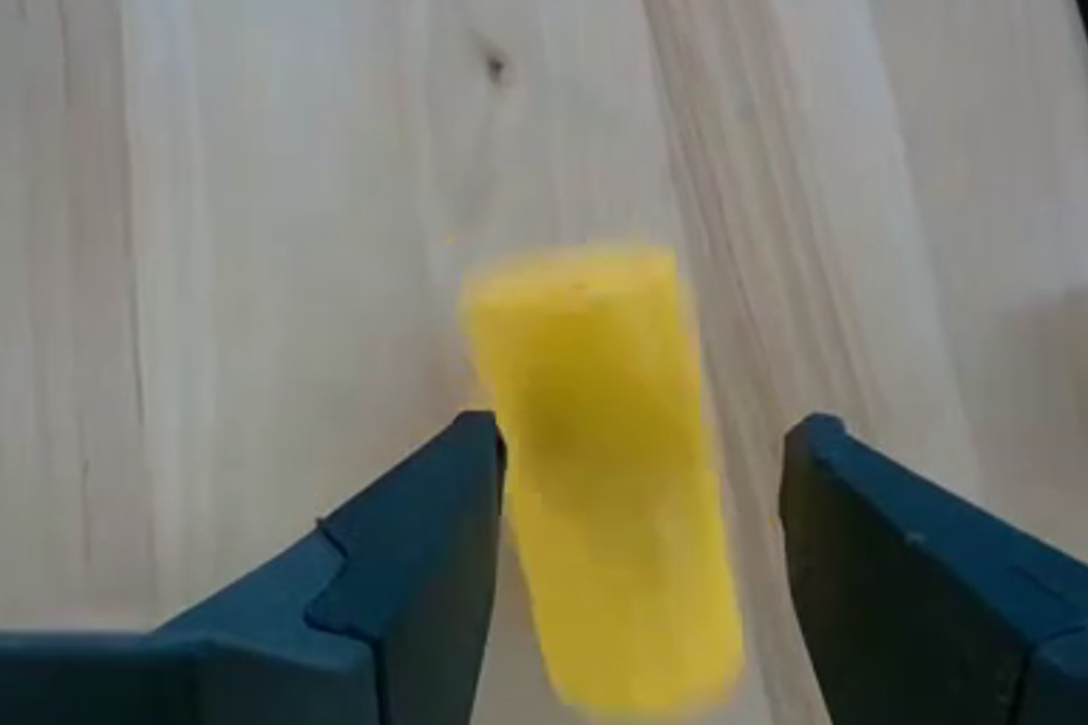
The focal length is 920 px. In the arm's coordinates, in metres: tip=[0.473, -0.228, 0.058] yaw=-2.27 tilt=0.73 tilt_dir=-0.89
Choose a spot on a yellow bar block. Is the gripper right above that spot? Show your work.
Yellow bar block: at (582, 329)
Spot straight below the gripper: (594, 500)
Error right in the image ≈ -0.004 m
Error up in the image ≈ 0.022 m
Image right, in the arm's axes = (cos(yaw), sin(yaw)) = (cos(-2.27), sin(-2.27)) = (-0.644, -0.765)
Image up, in the arm's axes = (-sin(yaw), cos(yaw)) = (0.765, -0.644)
Move = error right × image right + error up × image up = -0.004 × (-0.644, -0.765) + 0.022 × (0.765, -0.644) = (0.019, -0.011) m
Goal = tip + move = (0.473, -0.228) + (0.019, -0.011) = (0.492, -0.239) m
Length of the move = √(0.019² + (-0.011)²) = 0.022 m
Lined up (within 0.02 m)? 0.022 ≥ 0.02, so no
